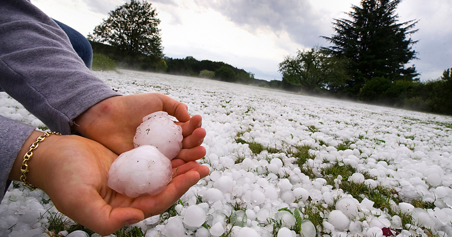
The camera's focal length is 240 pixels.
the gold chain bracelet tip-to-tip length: 60 mm
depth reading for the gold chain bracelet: 262 mm
